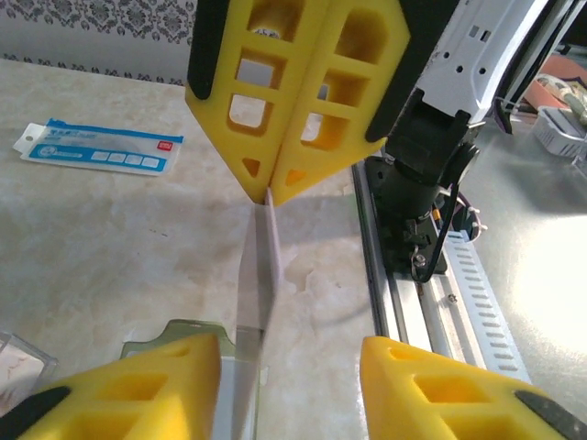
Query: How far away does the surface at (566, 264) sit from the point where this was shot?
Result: The camera is 43.7 cm from the surface at (566, 264).
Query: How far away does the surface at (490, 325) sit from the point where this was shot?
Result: The camera is 35.9 cm from the surface at (490, 325).
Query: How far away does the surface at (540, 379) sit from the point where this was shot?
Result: The camera is 32.7 cm from the surface at (540, 379).
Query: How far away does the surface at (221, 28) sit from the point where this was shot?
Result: The camera is 7.6 cm from the surface at (221, 28).
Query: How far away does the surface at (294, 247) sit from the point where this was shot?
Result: The camera is 39.3 cm from the surface at (294, 247).
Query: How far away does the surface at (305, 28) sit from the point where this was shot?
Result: The camera is 7.7 cm from the surface at (305, 28).
